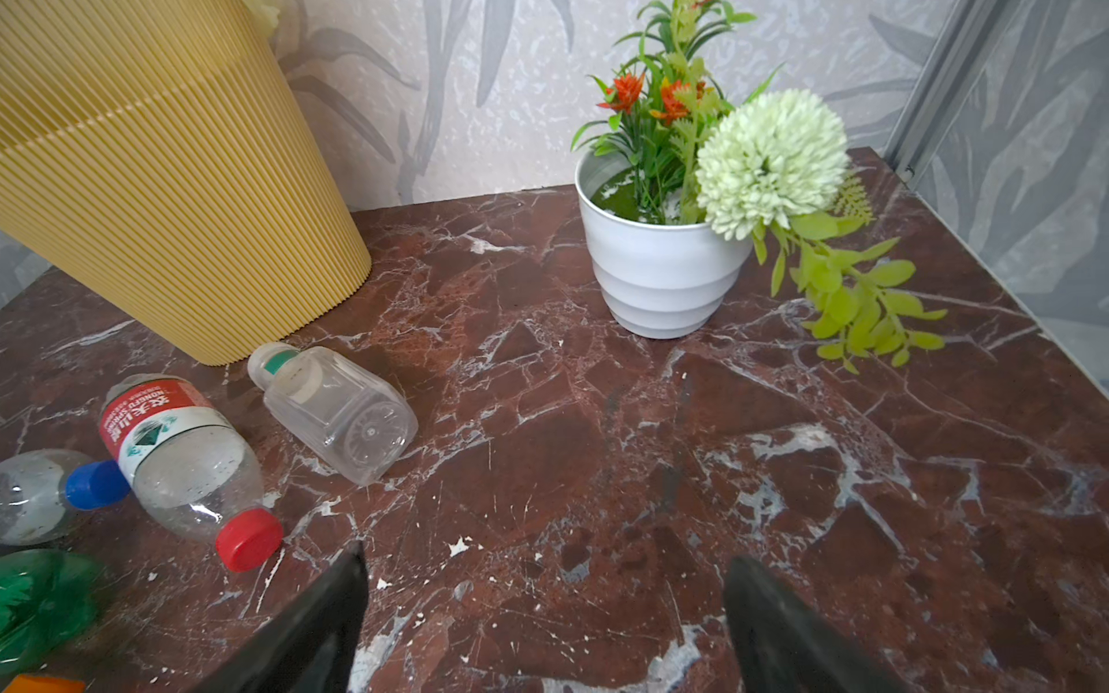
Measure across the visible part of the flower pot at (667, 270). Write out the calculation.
Physical span ≈ 11.5 cm
Edges: (582, 215), (719, 304)
Span in pixels = √((719 - 582)² + (304 - 215)²) = 163 px
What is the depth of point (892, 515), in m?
0.220
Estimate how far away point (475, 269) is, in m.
0.411
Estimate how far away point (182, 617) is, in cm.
25.0
